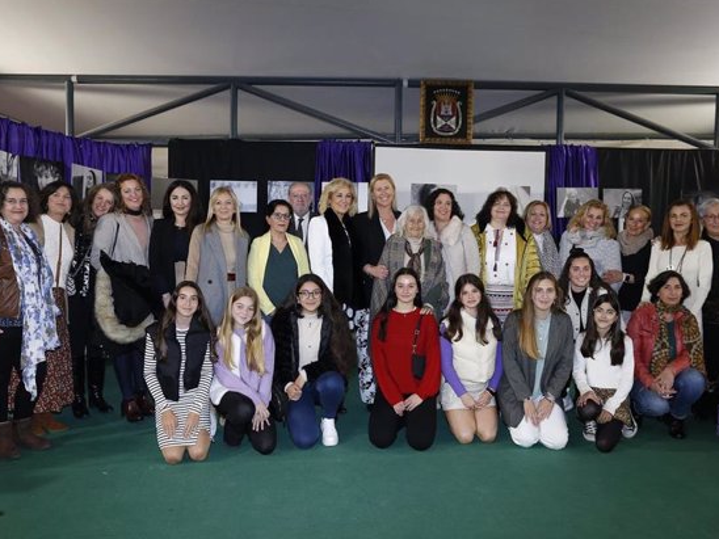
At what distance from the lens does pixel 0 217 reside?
3156mm

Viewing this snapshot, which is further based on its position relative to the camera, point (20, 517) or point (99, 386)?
point (99, 386)

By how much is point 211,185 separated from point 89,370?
2.58m

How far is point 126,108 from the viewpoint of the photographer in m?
6.96

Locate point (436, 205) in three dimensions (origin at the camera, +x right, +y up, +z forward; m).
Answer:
(0.55, 0.46, 4.06)

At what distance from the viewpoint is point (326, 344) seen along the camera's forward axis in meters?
3.63

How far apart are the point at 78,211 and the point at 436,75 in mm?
3633

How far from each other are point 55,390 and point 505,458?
110 inches

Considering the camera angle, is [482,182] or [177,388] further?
[482,182]

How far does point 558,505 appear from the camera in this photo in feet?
8.50

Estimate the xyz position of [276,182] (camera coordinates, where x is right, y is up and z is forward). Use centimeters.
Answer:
(-88, 92, 608)

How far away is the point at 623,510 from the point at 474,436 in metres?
1.11

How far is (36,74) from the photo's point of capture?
19.2 ft

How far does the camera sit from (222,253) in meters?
3.76

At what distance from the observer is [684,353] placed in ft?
12.2

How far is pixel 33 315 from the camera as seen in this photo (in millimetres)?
3161

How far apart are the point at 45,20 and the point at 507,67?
3.97m

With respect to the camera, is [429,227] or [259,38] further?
[259,38]

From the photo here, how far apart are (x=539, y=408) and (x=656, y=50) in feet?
11.3

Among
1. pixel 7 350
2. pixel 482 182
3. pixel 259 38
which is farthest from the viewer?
pixel 482 182

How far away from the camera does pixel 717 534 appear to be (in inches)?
91.7

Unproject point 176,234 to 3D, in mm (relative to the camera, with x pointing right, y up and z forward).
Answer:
(-1209, 234, 3794)

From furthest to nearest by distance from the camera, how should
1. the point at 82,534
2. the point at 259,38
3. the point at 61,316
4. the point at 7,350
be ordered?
the point at 259,38 → the point at 61,316 → the point at 7,350 → the point at 82,534
